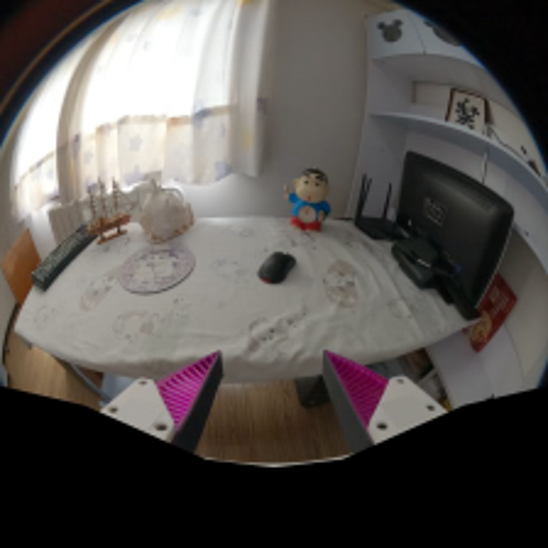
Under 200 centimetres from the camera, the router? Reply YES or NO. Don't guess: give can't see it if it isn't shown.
YES
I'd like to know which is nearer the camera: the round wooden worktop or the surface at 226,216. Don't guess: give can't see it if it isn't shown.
can't see it
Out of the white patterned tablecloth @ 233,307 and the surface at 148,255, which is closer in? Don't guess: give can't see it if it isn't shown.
the white patterned tablecloth @ 233,307
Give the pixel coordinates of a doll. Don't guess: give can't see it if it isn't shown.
311,199
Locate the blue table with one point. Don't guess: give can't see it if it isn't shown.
can't see it
